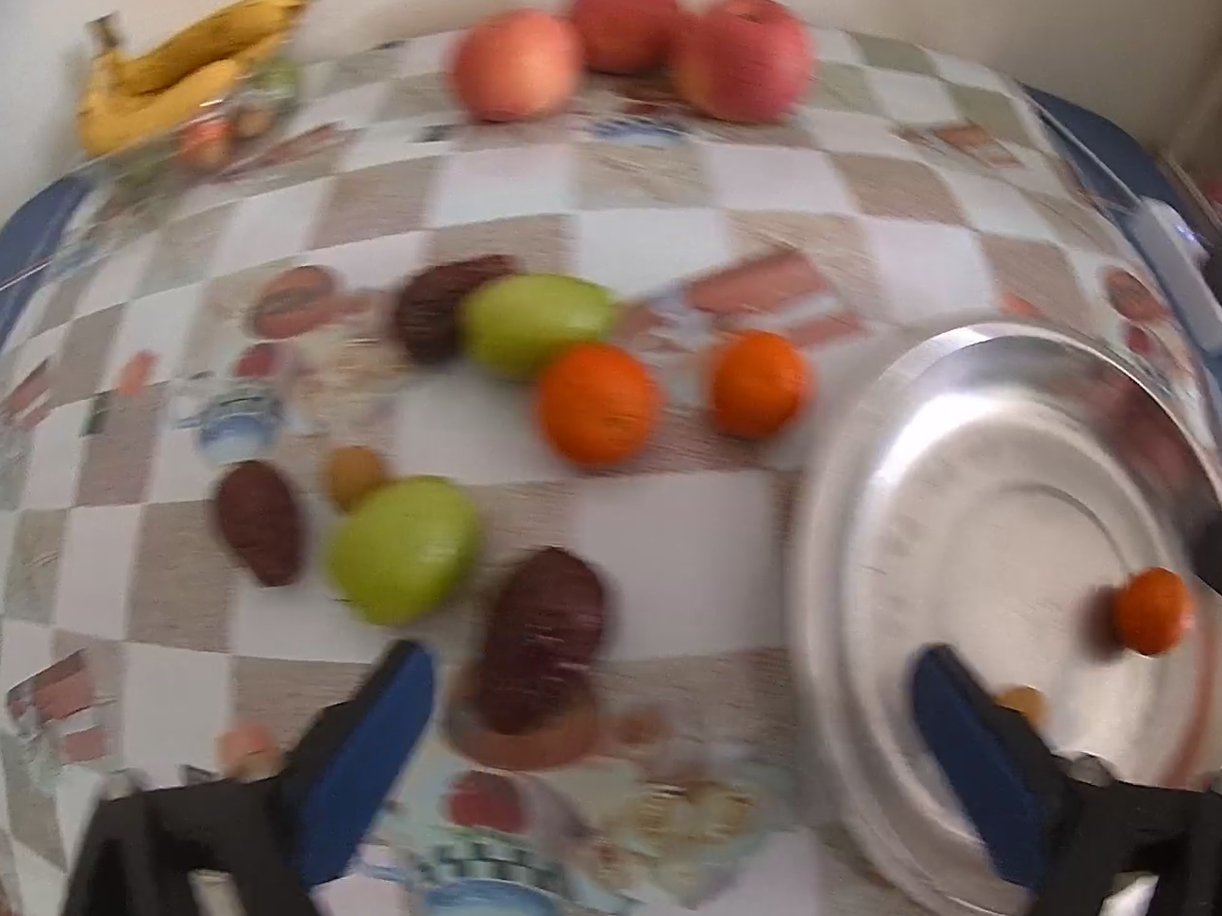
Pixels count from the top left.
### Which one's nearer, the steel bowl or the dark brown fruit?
the dark brown fruit

